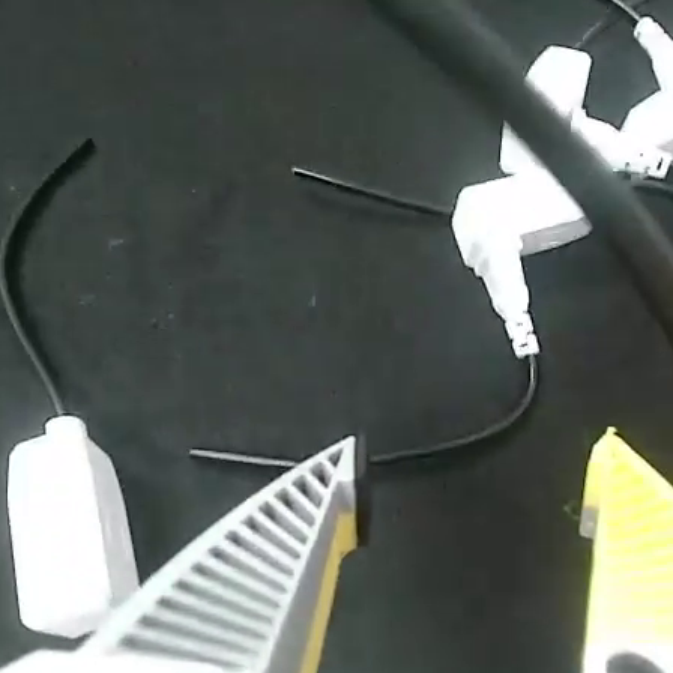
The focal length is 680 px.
Prompt: Please estimate the real-world length of the white plug at x=75, y=571, taking its longest visible dimension. Tell me briefly.
Response: around 5.7 centimeters

Prompt: How far off is the white plug at x=75, y=571 from whoever took this picture? Answer in a sentence.
Response: That's 16.4 centimeters.

